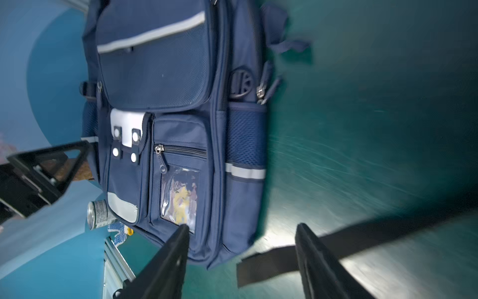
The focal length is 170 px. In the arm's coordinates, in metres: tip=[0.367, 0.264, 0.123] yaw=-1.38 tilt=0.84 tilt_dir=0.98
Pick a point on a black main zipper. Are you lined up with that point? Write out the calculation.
Black main zipper: at (170, 148)
Where the gripper would land if lowered vertically: (306, 205)
Offset right in the image ≈ -0.161 m
Offset up in the image ≈ 0.059 m
Image right, in the arm's axes = (cos(yaw), sin(yaw)) = (cos(-1.38), sin(-1.38)) = (0.190, -0.982)
Image up, in the arm's axes = (-sin(yaw), cos(yaw)) = (0.982, 0.190)
Move = offset right × image right + offset up × image up = -0.161 × (0.190, -0.982) + 0.059 × (0.982, 0.190) = (0.027, 0.169) m
Goal = tip + move = (0.367, 0.264) + (0.027, 0.169) = (0.394, 0.433) m
Length of the move = √(0.027² + 0.169²) = 0.171 m
Lined up (within 0.02 m)? 0.171 ≥ 0.02, so no
